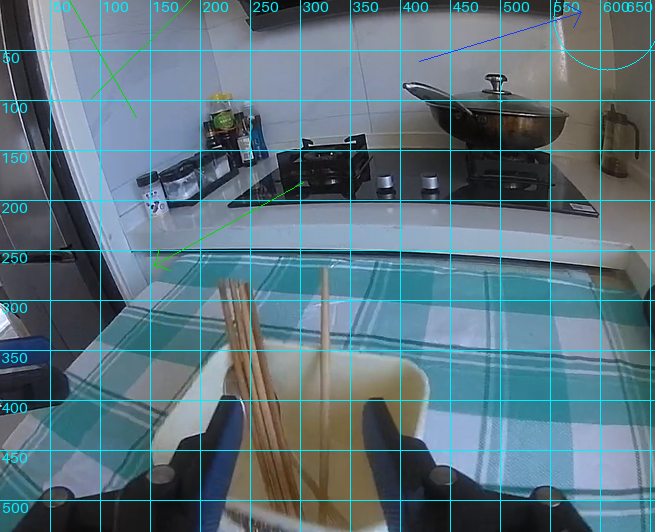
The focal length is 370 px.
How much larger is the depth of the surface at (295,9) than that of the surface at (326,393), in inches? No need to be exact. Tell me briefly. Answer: Something like 23 inches.
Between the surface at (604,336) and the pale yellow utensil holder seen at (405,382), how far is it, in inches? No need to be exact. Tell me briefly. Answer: About 14 inches, straight-line.
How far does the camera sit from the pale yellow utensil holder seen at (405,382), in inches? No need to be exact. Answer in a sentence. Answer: It's 9 inches away.
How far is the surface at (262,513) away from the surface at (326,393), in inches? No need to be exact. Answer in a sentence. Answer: It comes to 4 inches.
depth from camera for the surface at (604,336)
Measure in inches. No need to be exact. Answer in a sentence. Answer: It's about 15 inches away.
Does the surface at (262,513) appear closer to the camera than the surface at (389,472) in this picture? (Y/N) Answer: N
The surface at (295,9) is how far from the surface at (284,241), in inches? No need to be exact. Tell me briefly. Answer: approx 28 inches
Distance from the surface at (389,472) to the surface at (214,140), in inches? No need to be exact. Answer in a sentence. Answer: My estimate is 44 inches.
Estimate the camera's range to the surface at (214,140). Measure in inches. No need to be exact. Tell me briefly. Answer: 41 inches or so.
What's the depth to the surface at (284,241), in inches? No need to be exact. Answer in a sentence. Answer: The camera is 26 inches from the surface at (284,241).
